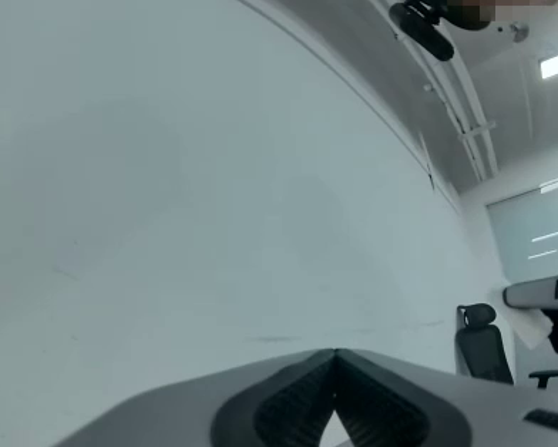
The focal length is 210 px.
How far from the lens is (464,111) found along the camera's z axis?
4.105 ft

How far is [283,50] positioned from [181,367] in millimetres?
917

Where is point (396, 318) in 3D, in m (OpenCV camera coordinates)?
(0.354, 0.294, 0.555)

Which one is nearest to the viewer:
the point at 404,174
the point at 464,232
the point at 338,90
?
the point at 338,90

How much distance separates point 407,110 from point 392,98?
0.32 m

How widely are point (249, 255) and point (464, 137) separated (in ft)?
6.92

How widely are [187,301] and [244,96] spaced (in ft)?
1.52

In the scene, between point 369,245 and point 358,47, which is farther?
point 358,47

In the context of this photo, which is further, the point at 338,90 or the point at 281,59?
the point at 338,90

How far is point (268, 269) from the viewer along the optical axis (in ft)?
1.28

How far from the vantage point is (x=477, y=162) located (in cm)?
160.7

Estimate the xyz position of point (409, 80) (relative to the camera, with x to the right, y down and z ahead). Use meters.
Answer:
(1.146, -1.413, 1.621)

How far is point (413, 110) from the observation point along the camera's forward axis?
5.790 ft

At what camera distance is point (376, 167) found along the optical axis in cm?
78.8

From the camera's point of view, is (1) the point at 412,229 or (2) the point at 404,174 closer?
(1) the point at 412,229

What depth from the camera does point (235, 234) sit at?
0.38 metres

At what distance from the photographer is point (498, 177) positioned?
163.5 centimetres

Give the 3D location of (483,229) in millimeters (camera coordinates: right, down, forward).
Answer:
(2140, 15, 1642)

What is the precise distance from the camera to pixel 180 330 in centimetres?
28.0

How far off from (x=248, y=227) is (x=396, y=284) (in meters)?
0.52

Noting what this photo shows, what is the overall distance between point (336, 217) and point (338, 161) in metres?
0.20

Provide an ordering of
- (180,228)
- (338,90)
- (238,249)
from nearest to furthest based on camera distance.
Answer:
(180,228)
(238,249)
(338,90)

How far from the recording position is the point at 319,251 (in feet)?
1.55
